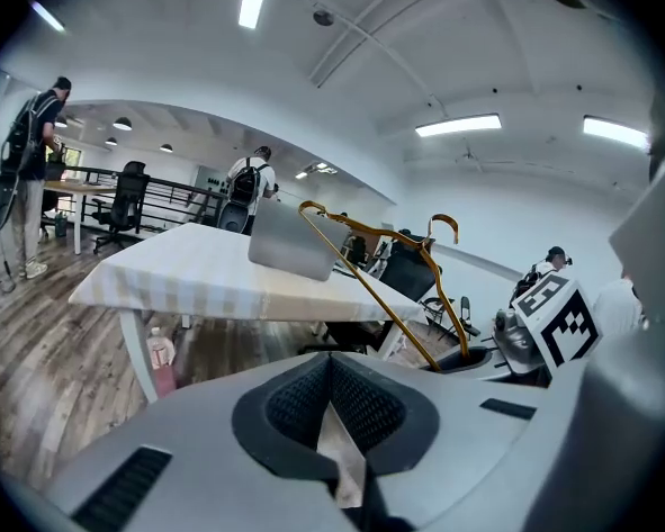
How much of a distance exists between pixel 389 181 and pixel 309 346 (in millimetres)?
4241

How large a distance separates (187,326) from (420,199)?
4.87 m

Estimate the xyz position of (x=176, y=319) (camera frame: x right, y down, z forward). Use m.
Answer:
(-1.272, 0.432, 1.049)

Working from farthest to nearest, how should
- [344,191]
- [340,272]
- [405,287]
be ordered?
[344,191] > [405,287] > [340,272]

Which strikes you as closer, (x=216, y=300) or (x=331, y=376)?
(x=331, y=376)

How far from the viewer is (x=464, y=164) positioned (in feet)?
9.38

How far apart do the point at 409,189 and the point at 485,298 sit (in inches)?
125.95

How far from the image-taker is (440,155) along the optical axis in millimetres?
3074

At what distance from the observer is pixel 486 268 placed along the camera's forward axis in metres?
2.61

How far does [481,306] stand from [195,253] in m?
3.98

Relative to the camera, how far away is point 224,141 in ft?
12.34

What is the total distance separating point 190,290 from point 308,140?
3.52 meters

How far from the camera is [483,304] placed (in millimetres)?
2569

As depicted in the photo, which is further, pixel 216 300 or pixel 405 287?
pixel 405 287

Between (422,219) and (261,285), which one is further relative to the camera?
(422,219)

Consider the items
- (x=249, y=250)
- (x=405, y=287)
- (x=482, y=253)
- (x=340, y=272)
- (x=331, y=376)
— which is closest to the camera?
(x=331, y=376)

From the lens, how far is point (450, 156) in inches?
114.32

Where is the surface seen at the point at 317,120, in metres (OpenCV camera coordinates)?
(-0.268, -2.831, 2.744)

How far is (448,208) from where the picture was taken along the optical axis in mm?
3285

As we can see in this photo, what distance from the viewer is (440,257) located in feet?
11.11

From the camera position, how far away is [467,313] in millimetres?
2707

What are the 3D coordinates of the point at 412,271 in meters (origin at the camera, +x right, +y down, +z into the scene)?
(0.655, 0.043, 1.325)

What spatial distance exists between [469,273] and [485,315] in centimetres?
85.7
